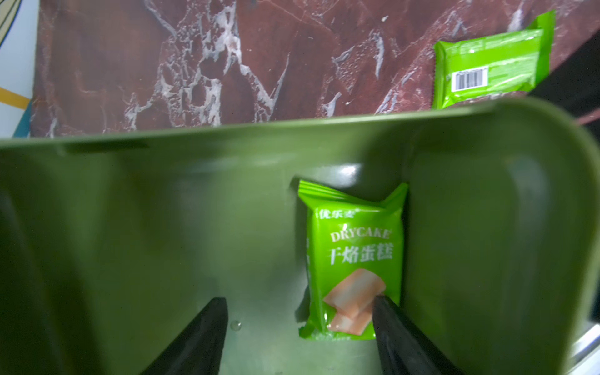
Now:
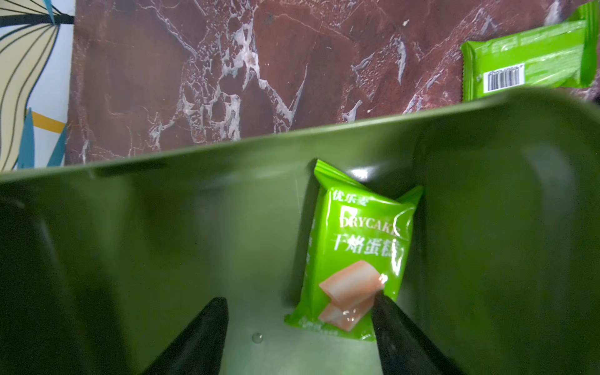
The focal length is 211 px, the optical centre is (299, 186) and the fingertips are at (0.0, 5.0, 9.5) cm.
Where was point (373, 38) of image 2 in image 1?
[353, 32]
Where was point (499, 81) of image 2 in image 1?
[465, 81]
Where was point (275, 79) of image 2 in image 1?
[257, 66]
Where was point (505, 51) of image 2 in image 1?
[471, 53]
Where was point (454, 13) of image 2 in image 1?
[429, 13]
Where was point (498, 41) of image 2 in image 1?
[467, 43]
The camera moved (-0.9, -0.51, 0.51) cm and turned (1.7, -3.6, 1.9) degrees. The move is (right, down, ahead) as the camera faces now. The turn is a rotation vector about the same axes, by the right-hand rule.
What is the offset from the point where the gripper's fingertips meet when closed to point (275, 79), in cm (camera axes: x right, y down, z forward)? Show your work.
In image 1: (257, 66)
Lens distortion: small
With the camera's turn undone = (257, 66) rotated by (-1.7, 3.6, -1.9) degrees = (267, 77)
Disparity in x = 267 - 275 = -8 px, too small to triangulate
Estimated depth: about 23.1 cm
Right of the camera: about -2.6 cm
Down from the camera: about -11.0 cm
From the fingertips = (right, down, depth) - fingertips = (-2.6, -11.0, 23.1) - (0.0, 5.0, 9.5) = (-2.6, -16.0, 13.6) cm
Between the fingers? no
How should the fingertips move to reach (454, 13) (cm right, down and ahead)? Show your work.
In image 1: (429, 13)
Lens distortion: small
With the camera's turn undone = (429, 13) rotated by (-1.7, 3.6, -1.9) degrees = (439, 12)
Disparity in x = 439 - 454 = -15 px
Pixels from centre = 439 - 299 = 140 px
Depth = (focal length * move right - pixels from centre * move ahead) / disparity = (211 * (-0.9) - 140 * 0.51) / (-15) = (-189.9 - 71.4) / (-15) = -261.3 / (-15) = 17.4 cm
Right of the camera: about 12.9 cm
Down from the camera: about -13.4 cm
From the fingertips = (right, down, depth) - fingertips = (12.9, -13.4, 17.4) - (0.0, 5.0, 9.5) = (12.9, -18.4, 7.9) cm
Between the fingers? no
